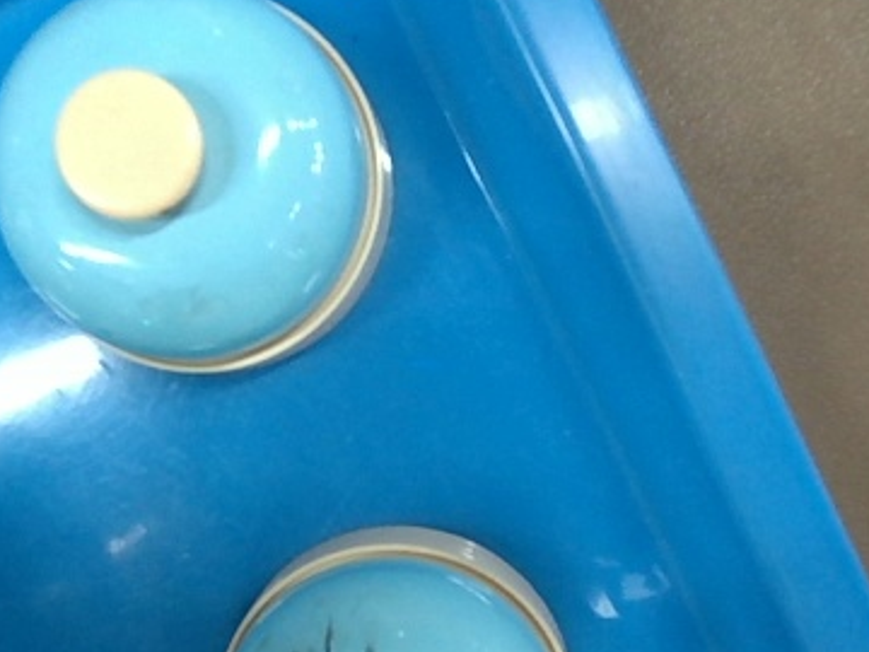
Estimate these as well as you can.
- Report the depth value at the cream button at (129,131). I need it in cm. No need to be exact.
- 13 cm.
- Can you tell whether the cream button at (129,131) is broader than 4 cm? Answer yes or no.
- No.
